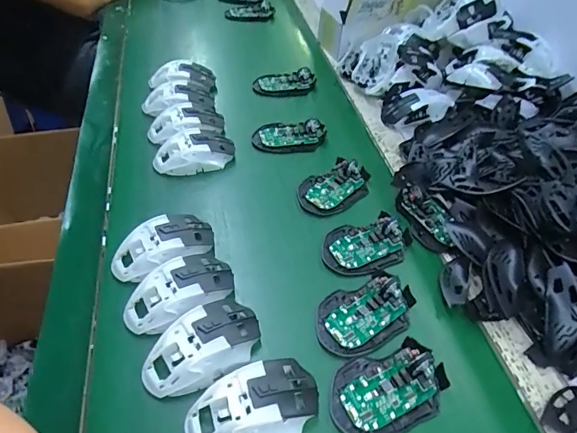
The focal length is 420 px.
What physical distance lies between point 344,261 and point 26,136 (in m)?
1.14

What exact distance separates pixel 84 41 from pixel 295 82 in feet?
2.50

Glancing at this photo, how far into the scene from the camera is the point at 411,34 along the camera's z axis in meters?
0.77

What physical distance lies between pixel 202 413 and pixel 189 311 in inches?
3.64

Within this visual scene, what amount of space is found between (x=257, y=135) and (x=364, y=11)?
1.155ft

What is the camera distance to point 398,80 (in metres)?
0.70

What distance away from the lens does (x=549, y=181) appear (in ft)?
1.62

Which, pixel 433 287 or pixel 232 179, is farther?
pixel 232 179

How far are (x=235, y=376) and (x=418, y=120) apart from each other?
0.51 metres

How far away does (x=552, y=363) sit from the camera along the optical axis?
42.1cm

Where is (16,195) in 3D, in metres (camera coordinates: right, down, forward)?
(-0.922, -0.070, 1.412)

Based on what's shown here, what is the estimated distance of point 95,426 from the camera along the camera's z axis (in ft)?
1.42

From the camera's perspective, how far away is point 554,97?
0.65 meters

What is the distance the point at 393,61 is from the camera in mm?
773

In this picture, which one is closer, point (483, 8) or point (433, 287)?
point (433, 287)

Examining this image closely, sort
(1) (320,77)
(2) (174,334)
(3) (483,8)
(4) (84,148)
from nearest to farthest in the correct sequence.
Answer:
(2) (174,334) → (4) (84,148) → (3) (483,8) → (1) (320,77)

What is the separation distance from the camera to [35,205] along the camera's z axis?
143.4 cm

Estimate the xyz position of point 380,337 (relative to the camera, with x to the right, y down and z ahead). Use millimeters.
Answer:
(95, 126, 431)

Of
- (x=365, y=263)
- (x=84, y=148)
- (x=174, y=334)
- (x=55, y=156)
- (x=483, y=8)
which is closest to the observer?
(x=174, y=334)

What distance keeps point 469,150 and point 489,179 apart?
5.5cm

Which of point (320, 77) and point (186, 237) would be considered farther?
point (320, 77)

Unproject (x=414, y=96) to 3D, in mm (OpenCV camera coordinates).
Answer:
(208, -198, 687)

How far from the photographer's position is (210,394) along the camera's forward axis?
361 mm
